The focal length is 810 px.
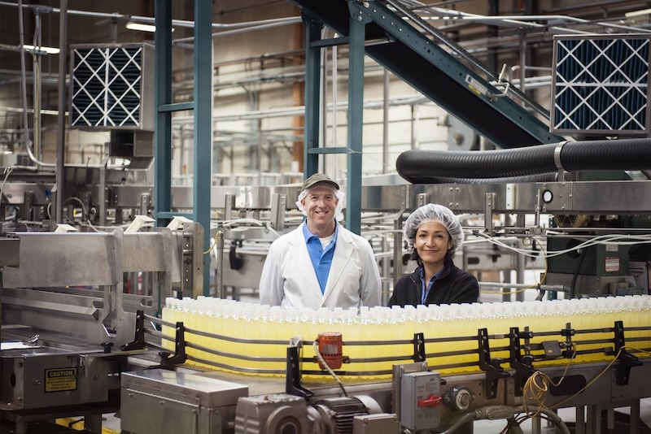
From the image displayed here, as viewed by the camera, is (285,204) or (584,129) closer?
(584,129)

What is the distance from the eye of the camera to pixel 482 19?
20.0 ft

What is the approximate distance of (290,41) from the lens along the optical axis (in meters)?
12.3

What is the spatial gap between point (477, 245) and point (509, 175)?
371 cm

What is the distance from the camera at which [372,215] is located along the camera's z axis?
6.43 meters

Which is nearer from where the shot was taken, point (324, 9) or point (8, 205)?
point (324, 9)

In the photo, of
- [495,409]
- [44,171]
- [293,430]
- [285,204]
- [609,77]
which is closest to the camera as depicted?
[293,430]

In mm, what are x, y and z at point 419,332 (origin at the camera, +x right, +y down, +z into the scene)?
(243, 297, 2090)

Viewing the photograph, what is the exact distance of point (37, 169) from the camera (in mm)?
5859

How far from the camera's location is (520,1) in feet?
31.8

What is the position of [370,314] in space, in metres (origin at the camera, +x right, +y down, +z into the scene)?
(0.12, 0.25, 2.08)

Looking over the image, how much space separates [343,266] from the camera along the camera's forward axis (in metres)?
3.08

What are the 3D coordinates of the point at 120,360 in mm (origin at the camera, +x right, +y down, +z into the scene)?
(-587, 412, 2320)

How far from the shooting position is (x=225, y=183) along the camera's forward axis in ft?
30.5

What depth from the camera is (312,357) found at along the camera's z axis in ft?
6.45

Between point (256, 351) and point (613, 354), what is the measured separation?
1081 millimetres

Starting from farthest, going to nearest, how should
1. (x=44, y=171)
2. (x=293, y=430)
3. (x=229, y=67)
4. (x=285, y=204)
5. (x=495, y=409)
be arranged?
(x=229, y=67)
(x=44, y=171)
(x=285, y=204)
(x=495, y=409)
(x=293, y=430)

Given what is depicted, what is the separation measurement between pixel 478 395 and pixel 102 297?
3.84 ft

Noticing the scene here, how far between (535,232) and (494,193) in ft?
0.87

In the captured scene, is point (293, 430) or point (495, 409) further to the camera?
point (495, 409)

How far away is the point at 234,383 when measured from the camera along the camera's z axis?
74.4 inches

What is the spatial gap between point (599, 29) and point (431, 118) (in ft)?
10.2

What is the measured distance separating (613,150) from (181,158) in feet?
25.9
